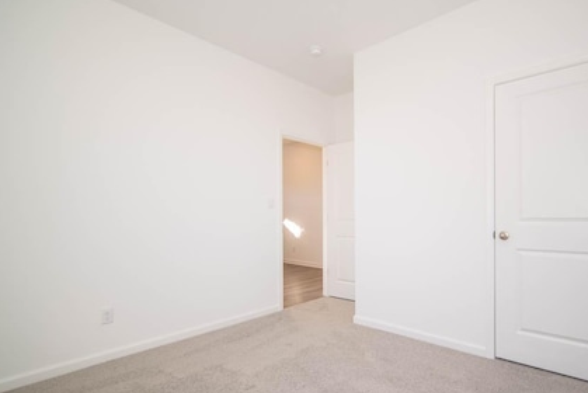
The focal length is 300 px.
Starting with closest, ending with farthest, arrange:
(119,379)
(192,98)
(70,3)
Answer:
1. (119,379)
2. (70,3)
3. (192,98)

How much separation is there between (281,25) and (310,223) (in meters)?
4.48

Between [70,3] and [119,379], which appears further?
[70,3]

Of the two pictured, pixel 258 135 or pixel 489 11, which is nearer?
pixel 489 11

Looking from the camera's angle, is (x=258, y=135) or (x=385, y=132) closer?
(x=385, y=132)

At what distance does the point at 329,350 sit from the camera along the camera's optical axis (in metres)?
2.42

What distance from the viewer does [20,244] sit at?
231 cm

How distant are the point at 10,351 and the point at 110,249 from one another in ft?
2.70

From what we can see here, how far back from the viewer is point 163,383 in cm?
210

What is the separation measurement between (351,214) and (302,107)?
5.02 ft

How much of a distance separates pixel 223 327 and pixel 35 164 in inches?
78.6

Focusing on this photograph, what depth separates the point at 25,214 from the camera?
7.69 feet

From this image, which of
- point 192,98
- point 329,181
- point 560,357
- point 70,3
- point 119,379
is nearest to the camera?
point 560,357

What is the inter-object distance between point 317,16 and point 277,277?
2.70 meters

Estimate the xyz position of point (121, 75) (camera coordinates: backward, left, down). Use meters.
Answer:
(-2.79, 1.32, -0.96)

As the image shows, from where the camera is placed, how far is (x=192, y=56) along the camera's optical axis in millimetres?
3171

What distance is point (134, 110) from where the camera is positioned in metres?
2.83

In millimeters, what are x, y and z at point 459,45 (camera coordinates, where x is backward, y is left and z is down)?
(-2394, -1401, -1235)

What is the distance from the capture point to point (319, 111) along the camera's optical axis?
4.24 meters

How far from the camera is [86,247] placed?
254 centimetres

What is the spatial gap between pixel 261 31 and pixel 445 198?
2.25 metres

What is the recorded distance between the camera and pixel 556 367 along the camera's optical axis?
1729 millimetres

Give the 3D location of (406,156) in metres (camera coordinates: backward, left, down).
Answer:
(-2.72, -1.09, -0.37)
